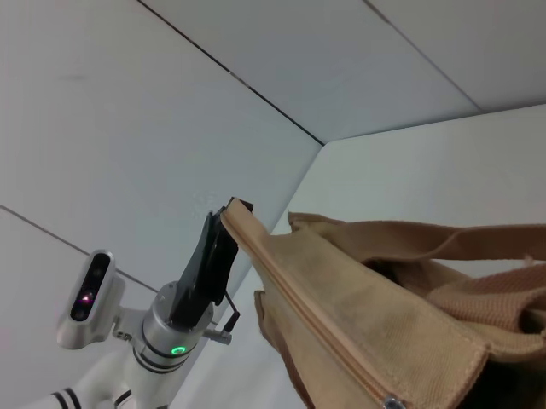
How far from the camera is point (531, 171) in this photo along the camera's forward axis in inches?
20.53

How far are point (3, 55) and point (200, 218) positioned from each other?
39.7 cm

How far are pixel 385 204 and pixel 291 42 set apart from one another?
27.0cm

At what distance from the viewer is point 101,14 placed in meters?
0.843

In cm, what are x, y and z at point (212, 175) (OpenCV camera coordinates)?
(-11.9, -5.5, 93.0)

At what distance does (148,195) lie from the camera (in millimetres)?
886

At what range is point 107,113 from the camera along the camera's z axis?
853 millimetres

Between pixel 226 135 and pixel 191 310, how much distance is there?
0.521 meters

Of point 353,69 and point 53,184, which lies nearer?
point 353,69

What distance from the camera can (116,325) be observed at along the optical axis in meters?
0.519

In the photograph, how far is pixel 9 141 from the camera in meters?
0.799

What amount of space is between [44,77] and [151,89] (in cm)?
16.3

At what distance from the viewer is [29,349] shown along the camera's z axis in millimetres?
824

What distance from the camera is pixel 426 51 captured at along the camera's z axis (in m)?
0.613

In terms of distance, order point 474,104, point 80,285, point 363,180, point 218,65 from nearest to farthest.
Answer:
point 80,285 → point 474,104 → point 363,180 → point 218,65

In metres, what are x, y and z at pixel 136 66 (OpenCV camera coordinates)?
(-0.237, -0.234, 0.869)

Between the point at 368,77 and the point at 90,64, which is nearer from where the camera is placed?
the point at 368,77
